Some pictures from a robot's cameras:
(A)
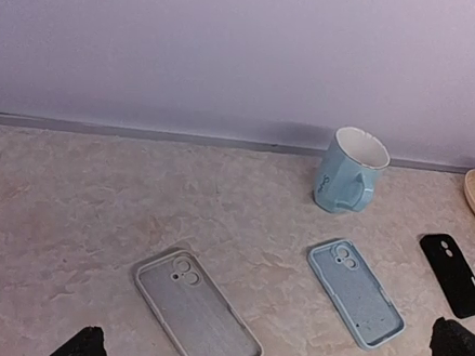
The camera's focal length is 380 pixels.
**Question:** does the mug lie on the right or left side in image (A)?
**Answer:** right

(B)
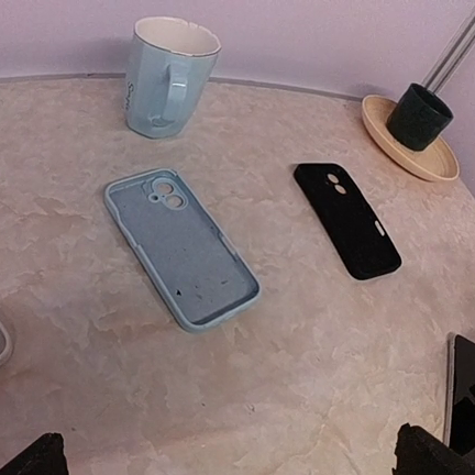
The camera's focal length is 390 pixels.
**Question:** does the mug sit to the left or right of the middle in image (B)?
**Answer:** left

